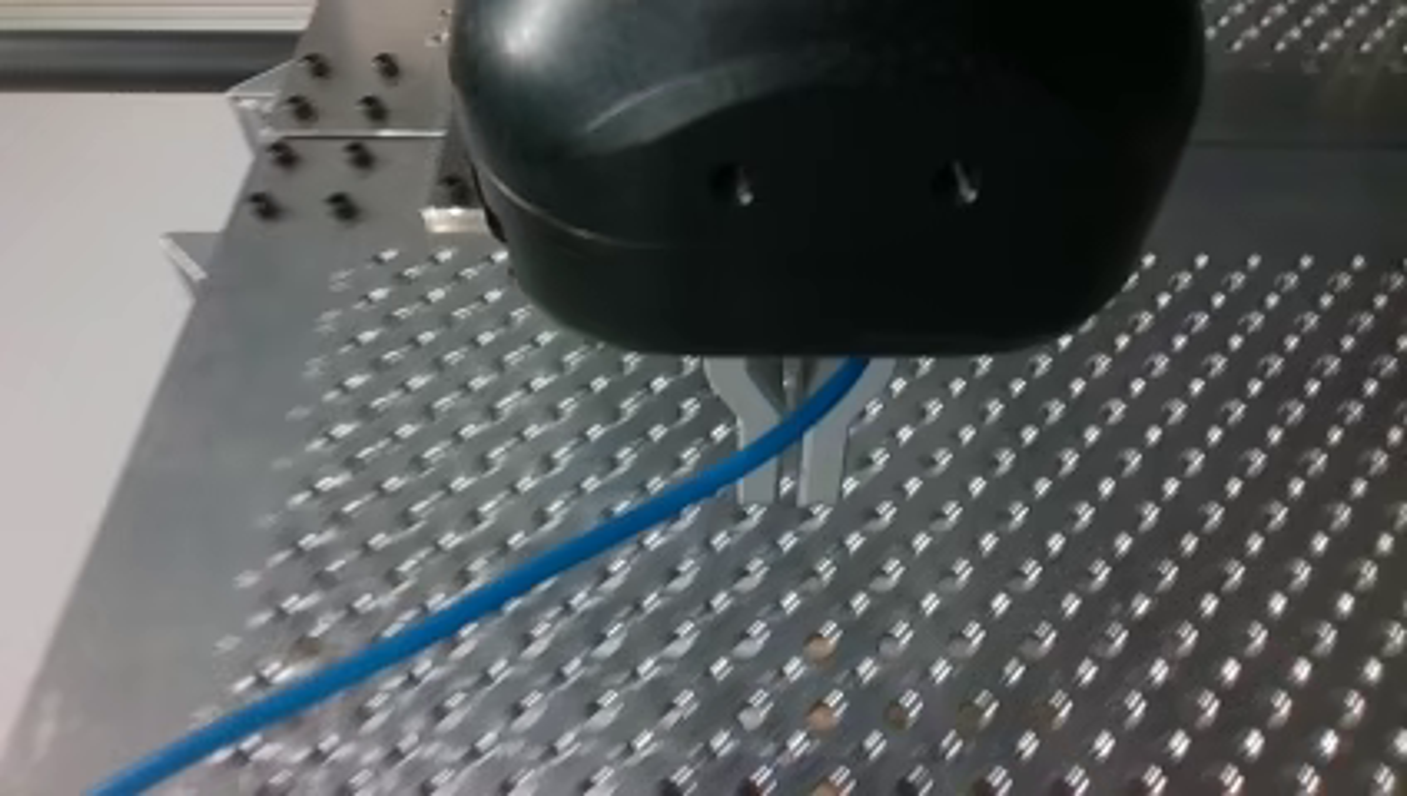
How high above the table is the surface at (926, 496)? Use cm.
0.0

